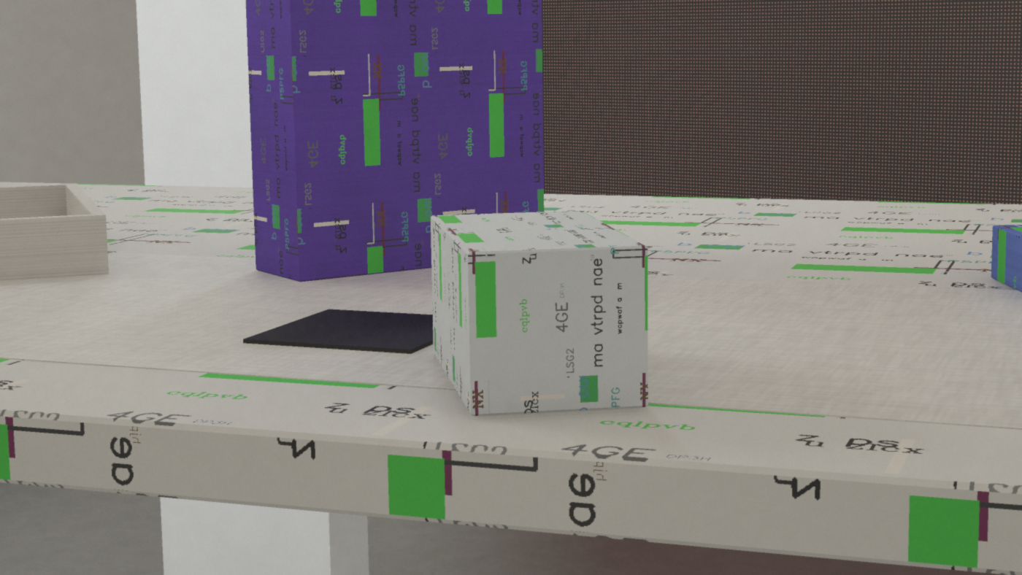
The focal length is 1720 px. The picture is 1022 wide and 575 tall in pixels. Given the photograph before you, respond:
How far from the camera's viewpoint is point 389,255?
39.94 inches

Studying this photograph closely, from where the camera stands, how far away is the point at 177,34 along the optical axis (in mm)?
2506

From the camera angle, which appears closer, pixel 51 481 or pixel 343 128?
pixel 51 481

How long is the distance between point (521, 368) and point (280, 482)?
99 mm

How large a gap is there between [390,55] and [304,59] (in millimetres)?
56

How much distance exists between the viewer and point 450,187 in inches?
40.62

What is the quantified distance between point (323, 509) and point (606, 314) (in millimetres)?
128

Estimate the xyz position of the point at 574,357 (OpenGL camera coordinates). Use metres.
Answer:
(0.024, -0.026, -0.652)

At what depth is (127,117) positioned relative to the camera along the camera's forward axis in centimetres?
399.7

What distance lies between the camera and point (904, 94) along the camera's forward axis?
172.35 inches

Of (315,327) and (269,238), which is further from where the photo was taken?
(269,238)

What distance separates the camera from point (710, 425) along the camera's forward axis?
63.1 cm

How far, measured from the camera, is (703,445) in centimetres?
60.3

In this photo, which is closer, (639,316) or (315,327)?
(639,316)

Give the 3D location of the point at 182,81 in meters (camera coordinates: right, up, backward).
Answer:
(-0.481, 0.302, -2.515)

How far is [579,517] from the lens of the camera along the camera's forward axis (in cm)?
59.6

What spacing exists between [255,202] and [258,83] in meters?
0.071
